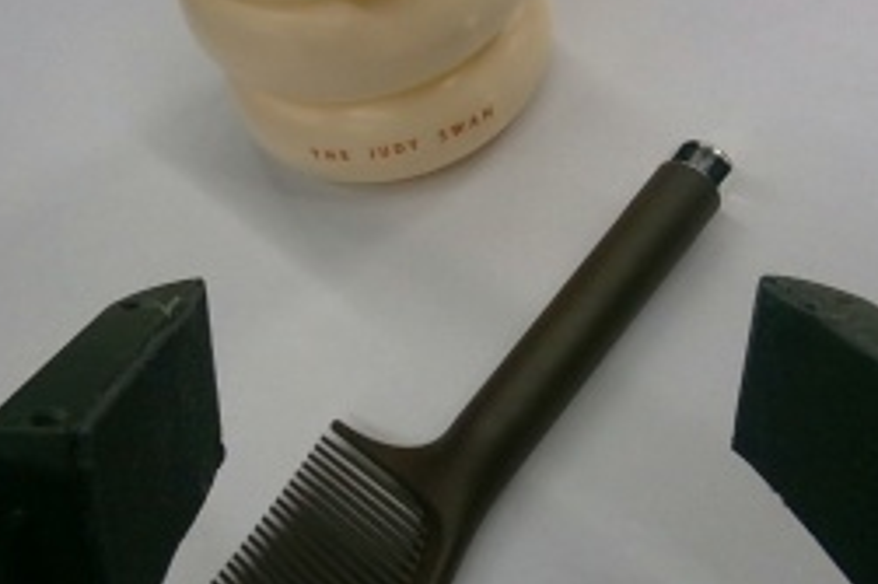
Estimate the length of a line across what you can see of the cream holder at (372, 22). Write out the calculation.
Real size ≈ 9.6 cm
Edges: (208, 52), (547, 52)
Size in pixels = 547 - 208 = 339 px
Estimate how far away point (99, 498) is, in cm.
7.2
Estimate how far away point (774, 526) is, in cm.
16.3
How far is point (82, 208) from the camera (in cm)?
25.4
